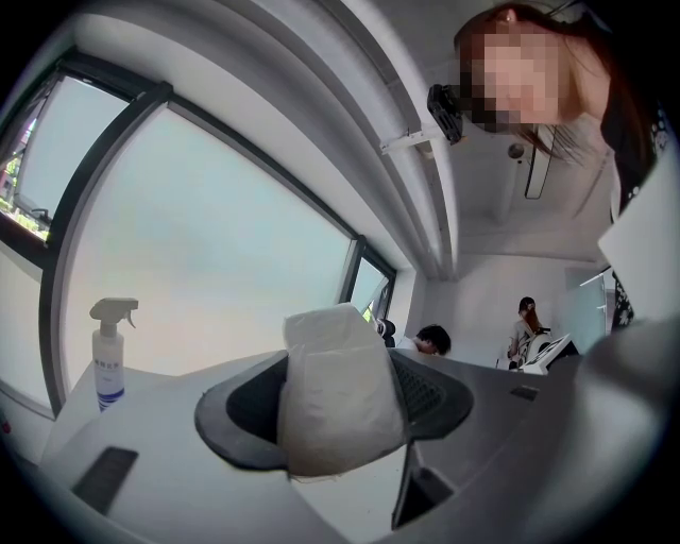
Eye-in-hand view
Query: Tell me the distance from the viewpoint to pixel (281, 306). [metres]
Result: Pixel (281, 306) sits about 0.942 m away.
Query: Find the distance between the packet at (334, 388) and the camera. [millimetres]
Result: Somewhere near 85 mm.
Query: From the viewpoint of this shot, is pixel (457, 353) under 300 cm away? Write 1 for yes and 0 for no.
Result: 1
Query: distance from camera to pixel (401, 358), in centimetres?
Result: Estimated at 8.5 cm.
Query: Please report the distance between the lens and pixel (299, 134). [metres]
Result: 0.568 m, roughly.
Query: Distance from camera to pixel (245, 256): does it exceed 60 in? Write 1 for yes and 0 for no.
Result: 0
